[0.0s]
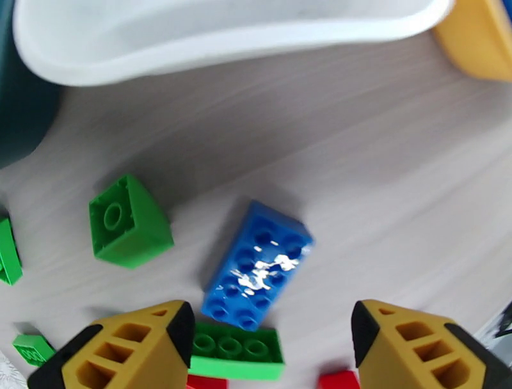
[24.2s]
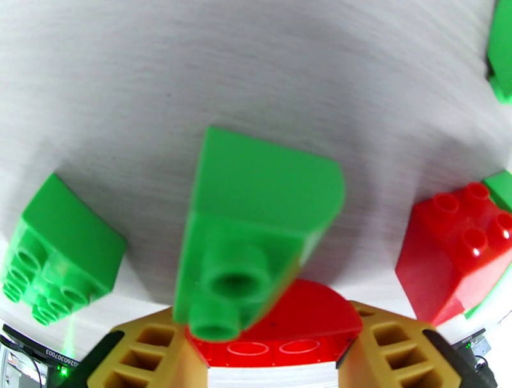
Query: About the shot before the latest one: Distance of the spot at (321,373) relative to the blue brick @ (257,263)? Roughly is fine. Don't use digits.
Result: Fourteen centimetres.
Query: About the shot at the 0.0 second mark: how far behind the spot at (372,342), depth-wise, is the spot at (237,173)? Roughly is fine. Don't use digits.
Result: Six centimetres.
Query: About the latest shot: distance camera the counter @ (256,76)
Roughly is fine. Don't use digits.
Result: Five centimetres.
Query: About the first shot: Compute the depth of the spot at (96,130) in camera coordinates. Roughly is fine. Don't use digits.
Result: Eleven centimetres.
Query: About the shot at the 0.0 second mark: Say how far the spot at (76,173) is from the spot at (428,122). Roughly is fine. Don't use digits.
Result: Twenty centimetres.
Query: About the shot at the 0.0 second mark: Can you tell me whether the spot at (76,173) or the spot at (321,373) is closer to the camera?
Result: The spot at (76,173).
